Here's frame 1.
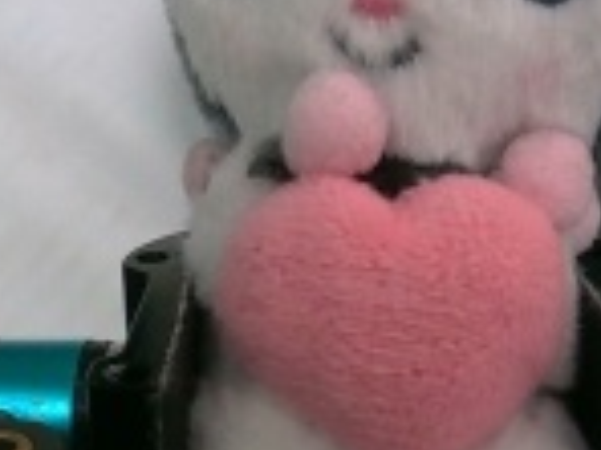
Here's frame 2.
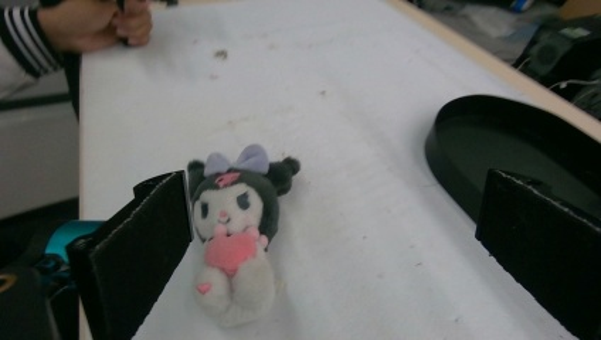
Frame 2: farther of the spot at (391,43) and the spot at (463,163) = The spot at (391,43).
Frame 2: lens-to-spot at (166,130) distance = 32 cm.
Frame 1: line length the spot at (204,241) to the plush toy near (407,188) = 2 cm.
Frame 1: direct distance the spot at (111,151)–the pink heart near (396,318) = 23 cm.
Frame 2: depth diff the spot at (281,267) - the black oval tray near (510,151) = -10 cm.
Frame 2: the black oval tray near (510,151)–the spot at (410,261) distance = 19 cm.
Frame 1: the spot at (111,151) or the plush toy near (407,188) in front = The plush toy near (407,188).
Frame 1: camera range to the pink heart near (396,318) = 7 cm.
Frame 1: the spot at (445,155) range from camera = 8 cm.
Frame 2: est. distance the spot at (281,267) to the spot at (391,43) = 41 cm.
